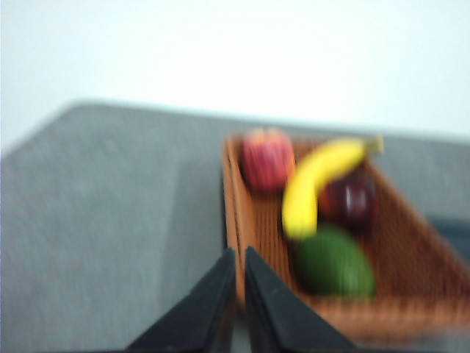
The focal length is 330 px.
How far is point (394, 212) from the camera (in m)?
0.357
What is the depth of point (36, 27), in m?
0.614
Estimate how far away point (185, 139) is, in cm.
62.5
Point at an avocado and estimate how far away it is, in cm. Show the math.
Pixel: (334, 262)
Endpoints: (309, 236), (354, 297)
Size in pixels = √((354 - 309)² + (297 - 236)²) = 76 px
Real size ≈ 6.8 cm
Distance = focal length × real size / size in pixels = 330 × 6.8 / 76 = 29.5 cm
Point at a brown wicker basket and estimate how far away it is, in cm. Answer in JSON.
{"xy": [242, 220], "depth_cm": 31.2}
